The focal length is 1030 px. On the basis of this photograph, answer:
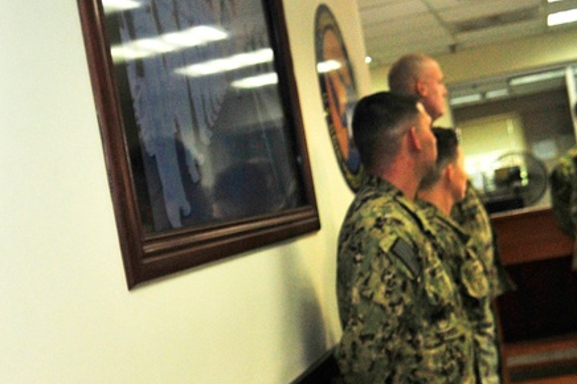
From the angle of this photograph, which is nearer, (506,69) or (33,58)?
(33,58)

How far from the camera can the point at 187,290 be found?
2.09 meters

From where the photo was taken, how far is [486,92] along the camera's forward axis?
33.4 feet

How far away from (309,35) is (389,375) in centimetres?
179

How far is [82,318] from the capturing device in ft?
5.34

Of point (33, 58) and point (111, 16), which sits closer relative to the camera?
point (33, 58)

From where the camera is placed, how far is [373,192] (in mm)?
2691

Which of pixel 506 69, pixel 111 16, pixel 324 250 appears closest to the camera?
pixel 111 16

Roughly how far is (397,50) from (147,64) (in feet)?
22.9

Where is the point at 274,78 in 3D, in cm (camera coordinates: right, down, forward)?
(-4, -35, 325)

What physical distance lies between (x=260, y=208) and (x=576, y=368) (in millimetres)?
4256

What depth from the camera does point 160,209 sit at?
205 cm

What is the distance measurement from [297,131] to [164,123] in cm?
118

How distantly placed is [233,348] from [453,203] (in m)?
1.49

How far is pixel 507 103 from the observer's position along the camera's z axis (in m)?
10.4

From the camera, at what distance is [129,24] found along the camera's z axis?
210 centimetres

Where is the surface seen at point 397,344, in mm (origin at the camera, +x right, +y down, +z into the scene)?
(256, 360, 2419)

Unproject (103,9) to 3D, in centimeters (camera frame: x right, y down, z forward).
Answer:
(-35, -35, 197)

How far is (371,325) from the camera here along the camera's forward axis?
2400 mm

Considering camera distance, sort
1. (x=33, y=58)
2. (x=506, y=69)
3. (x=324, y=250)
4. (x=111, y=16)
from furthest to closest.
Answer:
(x=506, y=69) > (x=324, y=250) > (x=111, y=16) > (x=33, y=58)

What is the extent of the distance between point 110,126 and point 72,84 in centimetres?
13

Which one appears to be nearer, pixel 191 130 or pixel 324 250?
pixel 191 130

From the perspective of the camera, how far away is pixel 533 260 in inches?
246
